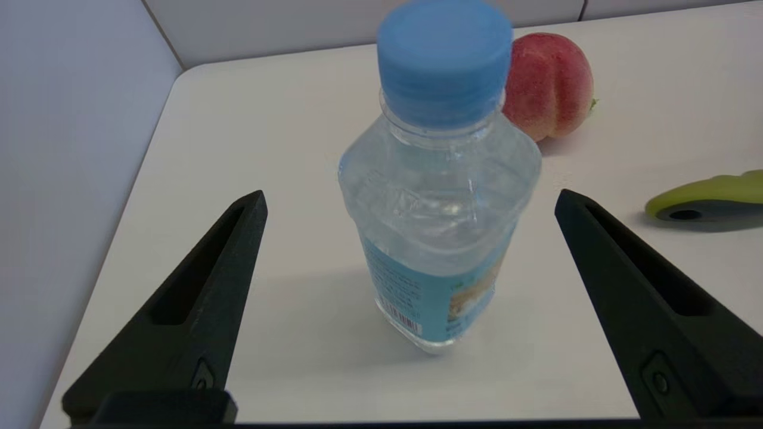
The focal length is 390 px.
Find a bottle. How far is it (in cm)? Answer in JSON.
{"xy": [441, 165], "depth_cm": 11.1}
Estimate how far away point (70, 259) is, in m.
0.246
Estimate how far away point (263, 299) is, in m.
0.243
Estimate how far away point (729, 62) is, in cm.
33.1
